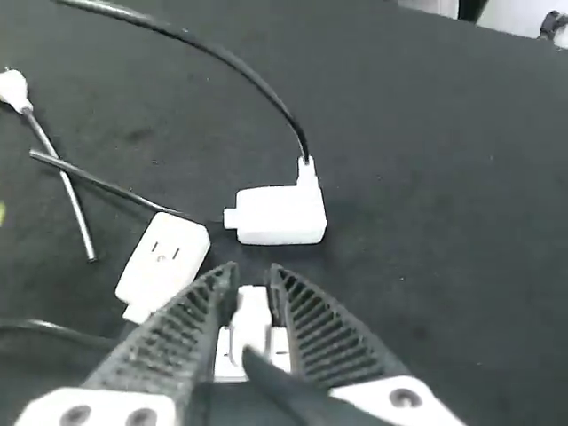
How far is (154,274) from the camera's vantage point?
196 mm

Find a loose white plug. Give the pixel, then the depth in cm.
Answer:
[276, 216], 21.8 cm

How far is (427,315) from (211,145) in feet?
0.541

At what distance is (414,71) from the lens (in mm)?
310

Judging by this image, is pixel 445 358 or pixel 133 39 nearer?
pixel 445 358

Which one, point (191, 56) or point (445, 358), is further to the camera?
point (191, 56)

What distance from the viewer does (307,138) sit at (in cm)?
26.9

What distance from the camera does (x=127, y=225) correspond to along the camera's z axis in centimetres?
22.8

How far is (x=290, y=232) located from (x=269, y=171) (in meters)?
0.051

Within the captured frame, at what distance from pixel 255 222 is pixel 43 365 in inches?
4.78

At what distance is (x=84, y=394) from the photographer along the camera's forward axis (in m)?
0.075

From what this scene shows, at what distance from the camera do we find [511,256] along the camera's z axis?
230 millimetres

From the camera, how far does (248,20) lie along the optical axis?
33.3 centimetres

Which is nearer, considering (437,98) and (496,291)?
(496,291)

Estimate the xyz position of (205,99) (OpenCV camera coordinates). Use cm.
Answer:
(-6.1, -8.0, 28.2)

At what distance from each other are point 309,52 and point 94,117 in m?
0.165

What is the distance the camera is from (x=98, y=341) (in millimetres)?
195

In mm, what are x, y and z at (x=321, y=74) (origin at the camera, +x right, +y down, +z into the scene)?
(22, -104, 302)
